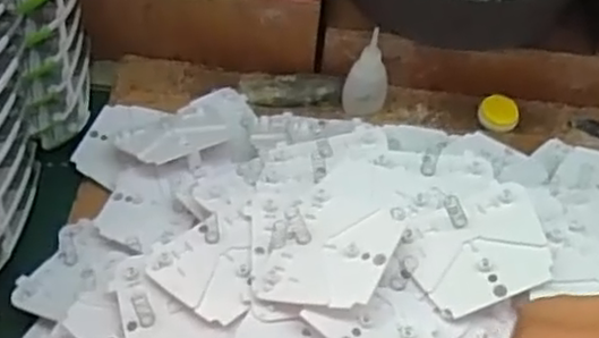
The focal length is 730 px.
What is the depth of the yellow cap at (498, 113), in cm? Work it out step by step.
Edge pixels: (477, 113), (519, 113)
True span ≈ 3.5 cm
Span in the image = 519 − 477 = 42 px
Distance = focal length × true span / span in the image = 730 × 3.5 / 42 = 60.8 cm
